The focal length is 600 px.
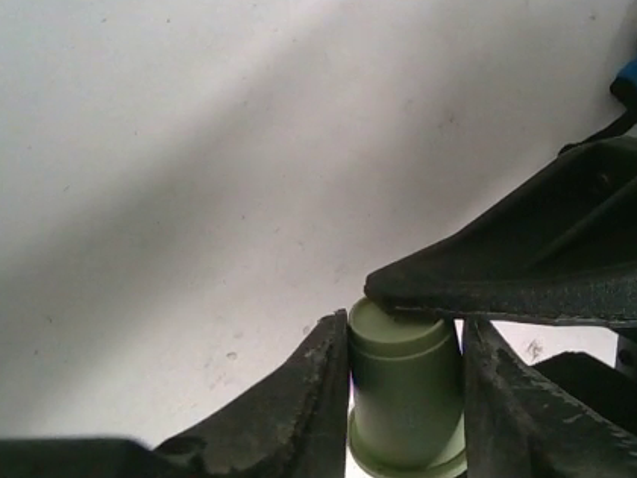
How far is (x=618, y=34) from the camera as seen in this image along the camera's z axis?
1.147ft

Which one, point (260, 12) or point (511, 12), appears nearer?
point (260, 12)

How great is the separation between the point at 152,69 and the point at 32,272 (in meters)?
0.107

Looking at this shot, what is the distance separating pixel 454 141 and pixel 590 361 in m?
0.167

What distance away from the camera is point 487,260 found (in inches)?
5.25

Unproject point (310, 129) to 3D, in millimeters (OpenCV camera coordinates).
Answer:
(-4, -54, 299)

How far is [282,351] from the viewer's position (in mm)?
277

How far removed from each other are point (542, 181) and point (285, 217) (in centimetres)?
15.5

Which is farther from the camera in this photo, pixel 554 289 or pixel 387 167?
pixel 387 167

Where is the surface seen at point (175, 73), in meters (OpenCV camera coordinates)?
(-0.067, -0.079, 0.290)

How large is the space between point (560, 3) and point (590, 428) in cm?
33.2

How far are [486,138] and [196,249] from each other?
0.536 ft

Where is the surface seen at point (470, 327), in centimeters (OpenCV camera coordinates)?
(3.4, 1.9, 12.9)

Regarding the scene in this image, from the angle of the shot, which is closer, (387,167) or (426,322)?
(426,322)

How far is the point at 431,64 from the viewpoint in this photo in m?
0.319

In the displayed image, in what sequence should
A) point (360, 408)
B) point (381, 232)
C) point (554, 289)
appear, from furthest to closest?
1. point (381, 232)
2. point (360, 408)
3. point (554, 289)

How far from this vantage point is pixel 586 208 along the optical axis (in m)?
0.146

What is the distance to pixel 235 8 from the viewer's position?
30.2cm

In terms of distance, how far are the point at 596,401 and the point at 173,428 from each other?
178 millimetres

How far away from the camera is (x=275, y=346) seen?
0.277 meters

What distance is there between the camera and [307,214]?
11.45 inches

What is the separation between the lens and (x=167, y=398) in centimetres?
26.4

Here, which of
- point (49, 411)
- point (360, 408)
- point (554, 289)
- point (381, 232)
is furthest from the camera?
point (381, 232)
